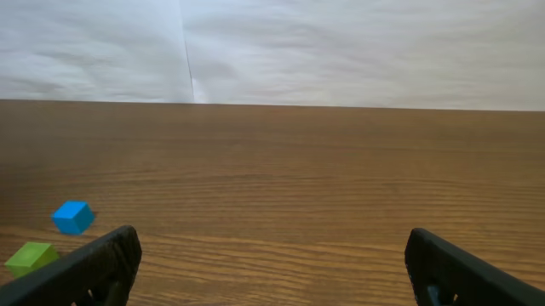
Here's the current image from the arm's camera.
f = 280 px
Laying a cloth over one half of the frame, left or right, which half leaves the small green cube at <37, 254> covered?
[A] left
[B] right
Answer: [A] left
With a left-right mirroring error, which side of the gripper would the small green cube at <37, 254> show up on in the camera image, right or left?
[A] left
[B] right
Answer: [B] right
